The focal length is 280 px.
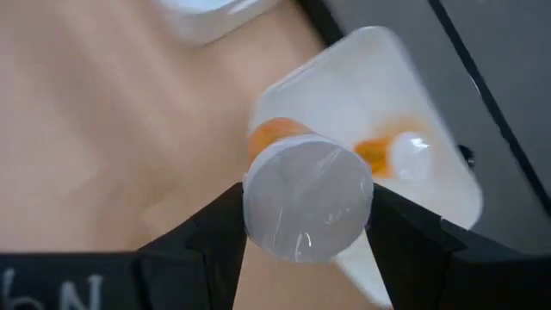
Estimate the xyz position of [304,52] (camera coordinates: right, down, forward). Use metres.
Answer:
(0.031, -0.109, 0.296)

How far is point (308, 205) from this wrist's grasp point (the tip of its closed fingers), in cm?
1.4

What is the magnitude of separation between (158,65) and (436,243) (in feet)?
0.839

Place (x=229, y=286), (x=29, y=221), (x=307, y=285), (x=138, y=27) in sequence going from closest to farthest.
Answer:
(x=229, y=286) → (x=29, y=221) → (x=138, y=27) → (x=307, y=285)

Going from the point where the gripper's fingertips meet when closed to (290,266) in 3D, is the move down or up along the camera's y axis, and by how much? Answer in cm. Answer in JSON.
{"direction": "down", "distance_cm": 9.3}

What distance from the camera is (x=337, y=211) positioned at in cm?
9.7

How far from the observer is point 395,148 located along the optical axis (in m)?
0.246

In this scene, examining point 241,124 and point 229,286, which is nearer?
point 229,286

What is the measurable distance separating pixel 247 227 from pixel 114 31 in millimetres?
236

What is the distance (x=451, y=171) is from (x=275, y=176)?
0.221m

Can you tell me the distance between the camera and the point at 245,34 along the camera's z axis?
0.276 meters

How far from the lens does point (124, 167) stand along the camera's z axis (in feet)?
0.783

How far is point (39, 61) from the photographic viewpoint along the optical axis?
8.77 inches

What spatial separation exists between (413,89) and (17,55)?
32.2 cm

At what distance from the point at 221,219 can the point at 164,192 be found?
189mm

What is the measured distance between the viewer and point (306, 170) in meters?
0.094

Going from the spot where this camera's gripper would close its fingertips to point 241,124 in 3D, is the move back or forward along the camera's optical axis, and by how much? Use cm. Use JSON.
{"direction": "forward", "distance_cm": 16.3}

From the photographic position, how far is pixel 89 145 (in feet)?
0.758

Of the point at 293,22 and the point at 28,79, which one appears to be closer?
the point at 28,79

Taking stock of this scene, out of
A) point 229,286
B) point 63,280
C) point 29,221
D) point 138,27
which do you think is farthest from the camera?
point 138,27

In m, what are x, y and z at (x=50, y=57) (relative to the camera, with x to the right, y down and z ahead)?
(-0.183, -0.080, 0.225)

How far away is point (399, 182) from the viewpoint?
0.835ft

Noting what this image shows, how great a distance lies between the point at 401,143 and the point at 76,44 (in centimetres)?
29.1

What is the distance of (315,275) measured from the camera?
288mm

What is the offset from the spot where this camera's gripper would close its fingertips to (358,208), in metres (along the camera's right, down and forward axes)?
(0.019, 0.000, -0.011)

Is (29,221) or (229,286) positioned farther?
(29,221)

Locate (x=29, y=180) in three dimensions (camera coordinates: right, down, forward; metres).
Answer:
(-0.193, 0.019, 0.217)
